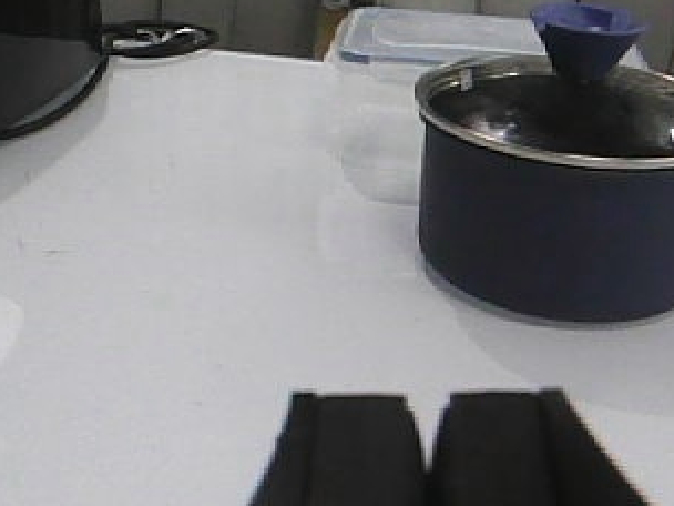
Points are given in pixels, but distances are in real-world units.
The vector from the spot at (x=637, y=311) to the spot at (x=5, y=109) has a length of 42.2 cm.
The spot at (x=302, y=238) lies at roughly 62.3 cm from the camera.
From the viewpoint of this photo, the spot at (x=229, y=247) is 60.7 cm away.
In camera coordinates, the spot at (x=601, y=269) has a depth of 53.0 cm.
By my estimate, the spot at (x=247, y=89) is 85.5 cm from the camera.
The spot at (x=5, y=109) is at a depth of 71.9 cm.
